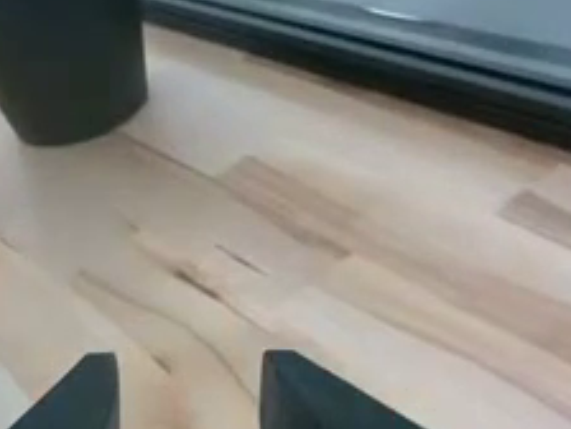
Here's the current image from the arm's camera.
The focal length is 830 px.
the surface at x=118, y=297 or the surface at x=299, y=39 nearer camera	surface at x=118, y=297
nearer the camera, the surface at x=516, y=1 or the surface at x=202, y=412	surface at x=202, y=412
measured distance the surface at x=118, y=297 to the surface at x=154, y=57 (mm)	228
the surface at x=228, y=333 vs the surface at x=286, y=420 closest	surface at x=286, y=420
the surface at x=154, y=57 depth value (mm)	521
